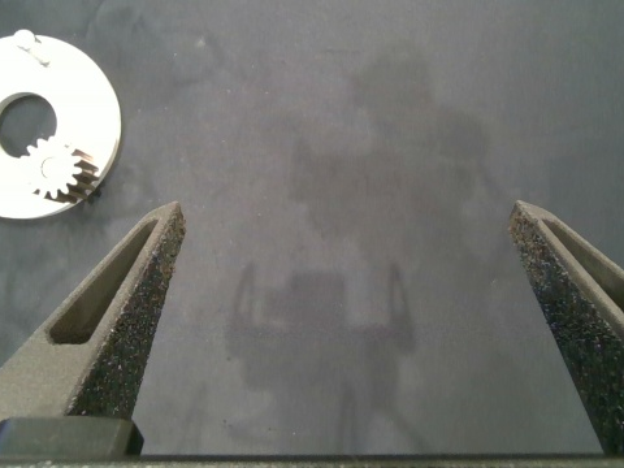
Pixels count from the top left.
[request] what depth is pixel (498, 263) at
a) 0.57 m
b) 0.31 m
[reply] b
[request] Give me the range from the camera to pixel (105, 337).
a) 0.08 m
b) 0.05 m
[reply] a
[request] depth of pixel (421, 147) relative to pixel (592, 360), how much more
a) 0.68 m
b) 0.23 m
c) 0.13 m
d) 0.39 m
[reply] b
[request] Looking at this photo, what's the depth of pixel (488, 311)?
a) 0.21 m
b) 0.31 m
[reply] b
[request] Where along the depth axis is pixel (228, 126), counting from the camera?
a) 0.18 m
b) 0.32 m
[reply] b
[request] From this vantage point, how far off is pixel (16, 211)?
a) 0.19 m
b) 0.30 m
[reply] b
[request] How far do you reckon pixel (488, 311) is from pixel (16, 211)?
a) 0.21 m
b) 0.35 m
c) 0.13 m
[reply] b
